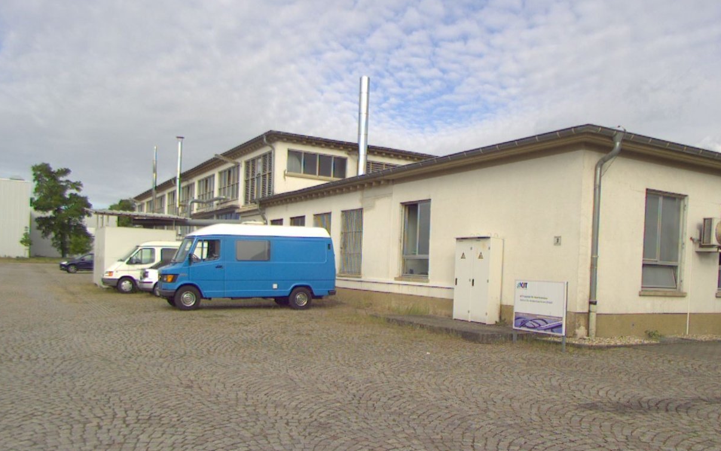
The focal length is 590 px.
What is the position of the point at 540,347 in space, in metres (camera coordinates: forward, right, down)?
(10.64, 3.31, 2.15)

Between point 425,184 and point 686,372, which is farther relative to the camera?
point 425,184

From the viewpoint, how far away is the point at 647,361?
31.2ft

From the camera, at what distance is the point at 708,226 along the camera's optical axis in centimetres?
1397

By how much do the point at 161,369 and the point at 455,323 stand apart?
268 inches

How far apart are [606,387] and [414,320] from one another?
669 cm

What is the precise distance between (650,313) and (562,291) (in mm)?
2833

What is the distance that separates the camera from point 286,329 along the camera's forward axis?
468 inches

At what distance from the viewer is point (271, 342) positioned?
10.3 meters

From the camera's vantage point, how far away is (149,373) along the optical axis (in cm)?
748

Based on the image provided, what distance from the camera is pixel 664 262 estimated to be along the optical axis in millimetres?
14377

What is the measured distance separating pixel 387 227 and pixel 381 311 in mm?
4424

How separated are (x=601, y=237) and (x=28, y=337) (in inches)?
445

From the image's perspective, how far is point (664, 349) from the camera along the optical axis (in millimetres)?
10695

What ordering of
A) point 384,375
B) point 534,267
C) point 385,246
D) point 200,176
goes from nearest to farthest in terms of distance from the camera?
point 384,375
point 534,267
point 385,246
point 200,176

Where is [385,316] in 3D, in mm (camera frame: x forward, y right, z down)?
(14884, 625, 2222)

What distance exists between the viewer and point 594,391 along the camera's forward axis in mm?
7062

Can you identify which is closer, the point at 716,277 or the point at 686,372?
the point at 686,372

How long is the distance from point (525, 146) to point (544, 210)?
1.55 metres

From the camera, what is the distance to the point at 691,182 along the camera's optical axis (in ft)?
47.5

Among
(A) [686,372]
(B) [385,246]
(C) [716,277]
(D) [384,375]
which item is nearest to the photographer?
(D) [384,375]

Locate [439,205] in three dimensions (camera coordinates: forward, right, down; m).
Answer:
(16.52, 2.21, -0.52)

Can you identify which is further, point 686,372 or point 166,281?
point 166,281
